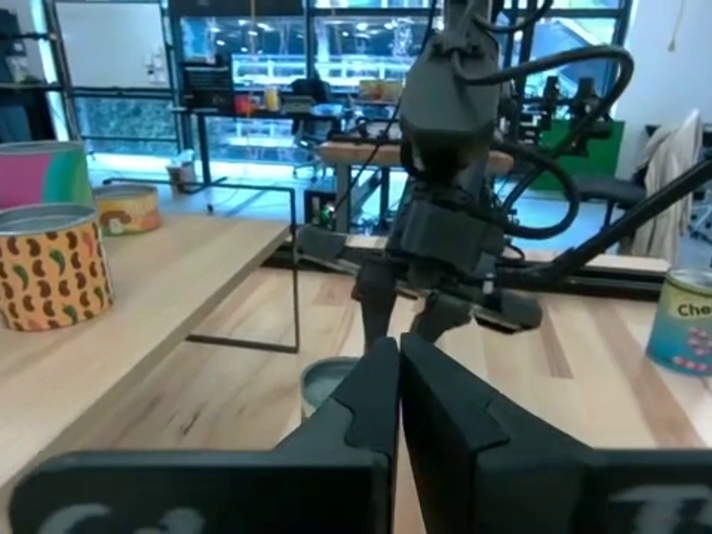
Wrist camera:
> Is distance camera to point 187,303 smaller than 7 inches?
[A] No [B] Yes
A
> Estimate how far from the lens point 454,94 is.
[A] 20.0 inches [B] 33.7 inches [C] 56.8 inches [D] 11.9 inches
D
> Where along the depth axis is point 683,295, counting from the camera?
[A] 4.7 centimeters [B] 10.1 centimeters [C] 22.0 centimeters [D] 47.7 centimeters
D
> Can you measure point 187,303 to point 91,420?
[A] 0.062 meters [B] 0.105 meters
B
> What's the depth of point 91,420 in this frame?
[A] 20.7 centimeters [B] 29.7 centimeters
A
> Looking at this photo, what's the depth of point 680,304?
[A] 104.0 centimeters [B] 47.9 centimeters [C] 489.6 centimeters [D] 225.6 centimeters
B
